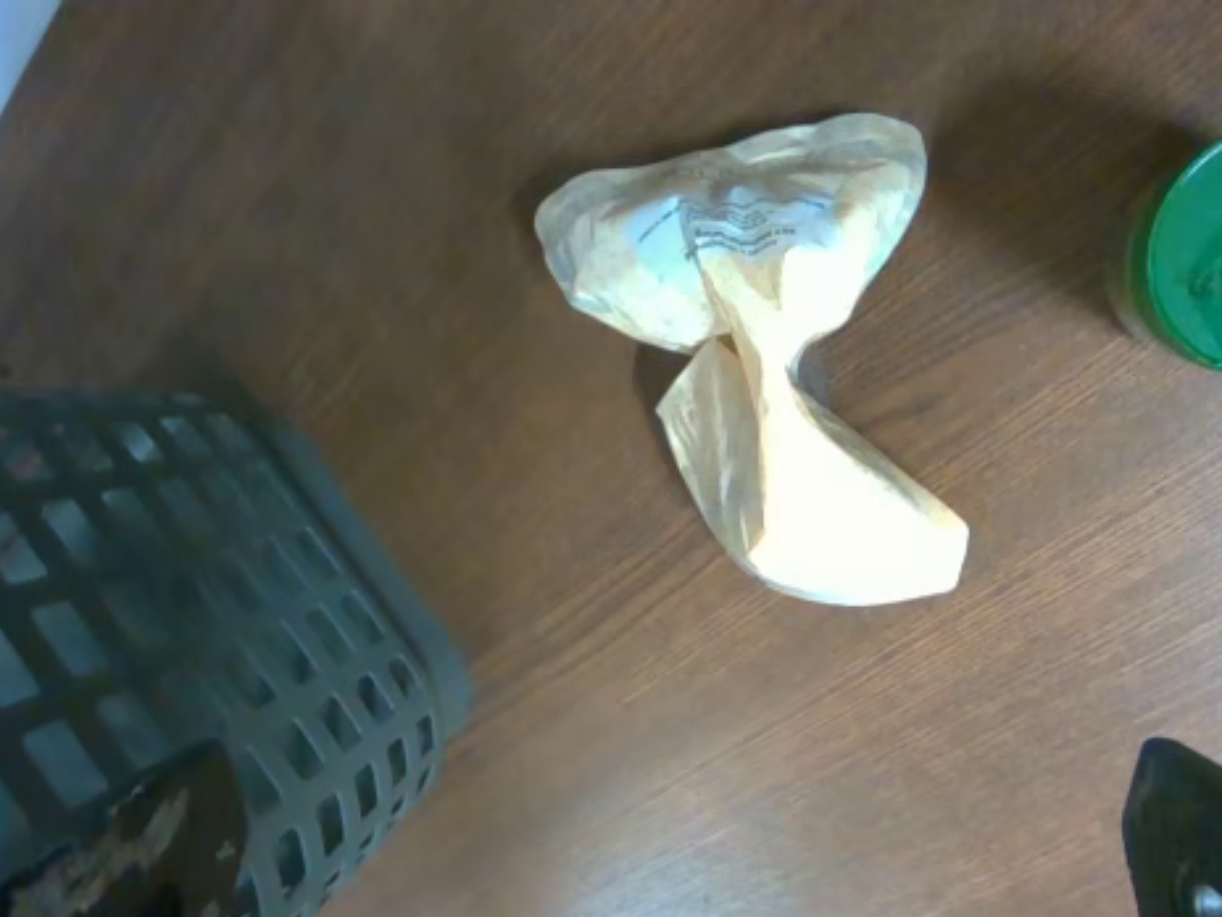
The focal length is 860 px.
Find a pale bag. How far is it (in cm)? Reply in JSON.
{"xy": [715, 249], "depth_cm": 27.0}
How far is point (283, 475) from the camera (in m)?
0.408
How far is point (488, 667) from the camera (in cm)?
42.3
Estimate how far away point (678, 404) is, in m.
0.327
